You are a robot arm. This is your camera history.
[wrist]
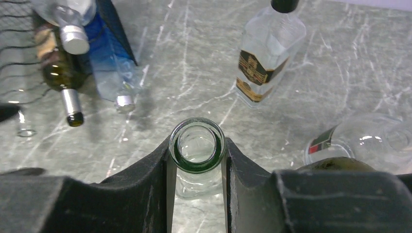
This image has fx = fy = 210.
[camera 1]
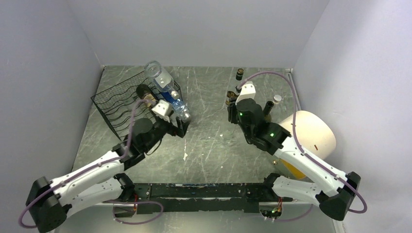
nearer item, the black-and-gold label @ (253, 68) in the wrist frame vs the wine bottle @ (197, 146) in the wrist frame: The wine bottle
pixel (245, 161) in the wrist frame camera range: 95mm
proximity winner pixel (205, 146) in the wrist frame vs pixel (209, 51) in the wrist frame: Pixel (205, 146) in the wrist frame
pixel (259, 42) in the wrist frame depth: 265mm
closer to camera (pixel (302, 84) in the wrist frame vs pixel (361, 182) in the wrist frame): Pixel (361, 182) in the wrist frame
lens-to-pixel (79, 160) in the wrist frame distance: 415mm
